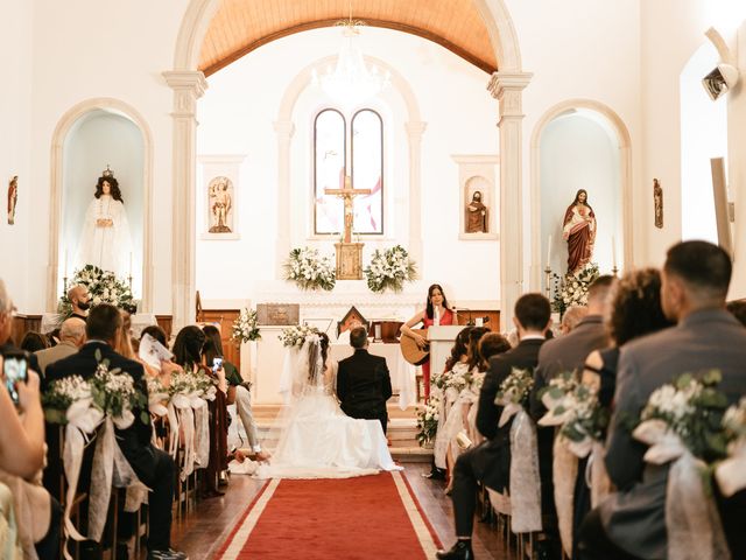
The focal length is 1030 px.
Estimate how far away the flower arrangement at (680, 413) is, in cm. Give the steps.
Edge pixels: (635, 427), (725, 427)
Real size ≈ 23.3 cm
Size in pixels = 725 − 635 = 90 px
Depth = focal length × real size ÷ size in pixels = 1030 × 23.3 ÷ 90 = 266.7 cm
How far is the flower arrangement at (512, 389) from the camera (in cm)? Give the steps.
Edge pixels: (495, 403), (532, 372)
Real size ≈ 22.0 cm
Size in pixels = √((532 − 495)² + (403 − 372)²) = 48 px
Depth = focal length × real size ÷ size in pixels = 1030 × 22.0 ÷ 48 = 472.1 cm
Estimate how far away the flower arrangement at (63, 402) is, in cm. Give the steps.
Edge pixels: (65, 377), (65, 424)
Real size ≈ 19.8 cm
Size in pixels = 424 − 377 = 47 px
Depth = focal length × real size ÷ size in pixels = 1030 × 19.8 ÷ 47 = 433.9 cm
